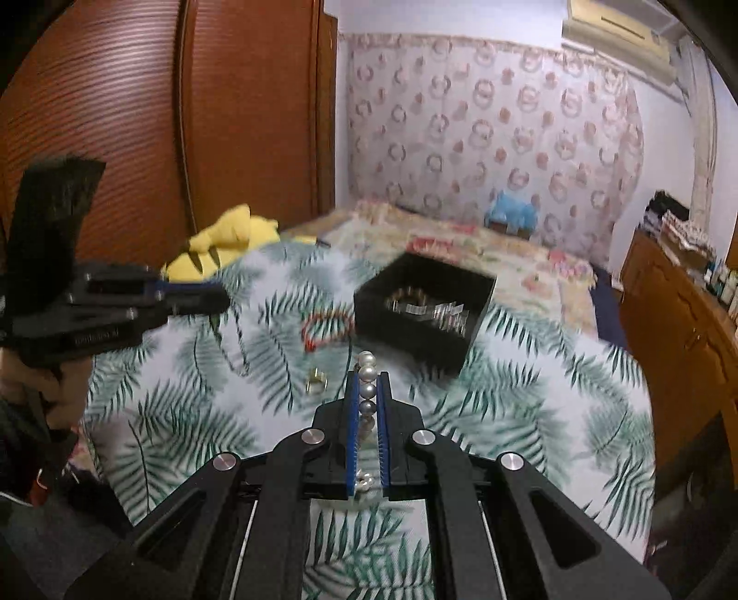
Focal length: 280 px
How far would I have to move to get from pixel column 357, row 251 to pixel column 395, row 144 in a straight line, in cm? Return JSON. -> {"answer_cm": 136}
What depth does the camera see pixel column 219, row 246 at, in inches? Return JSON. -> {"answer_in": 28}
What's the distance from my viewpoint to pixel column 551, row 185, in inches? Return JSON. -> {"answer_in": 61}
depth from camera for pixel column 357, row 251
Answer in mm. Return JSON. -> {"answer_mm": 1137}
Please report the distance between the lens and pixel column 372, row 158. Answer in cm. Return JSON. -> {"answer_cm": 210}
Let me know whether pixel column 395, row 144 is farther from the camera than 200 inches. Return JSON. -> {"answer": false}
